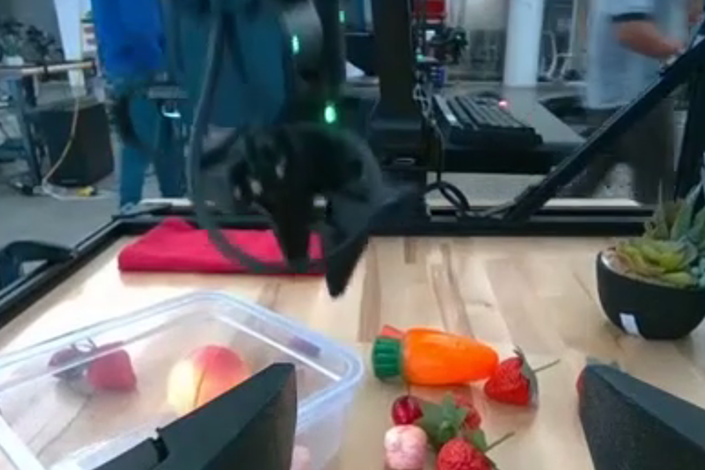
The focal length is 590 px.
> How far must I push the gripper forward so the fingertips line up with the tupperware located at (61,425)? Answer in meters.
0.222m
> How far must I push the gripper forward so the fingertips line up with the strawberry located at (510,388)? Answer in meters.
0.268m
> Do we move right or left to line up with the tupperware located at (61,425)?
Left
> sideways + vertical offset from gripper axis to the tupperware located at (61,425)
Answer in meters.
Left 0.219m, then down 0.155m
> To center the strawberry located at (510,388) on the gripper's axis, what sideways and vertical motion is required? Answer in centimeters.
Right 7.5cm, then down 15.4cm
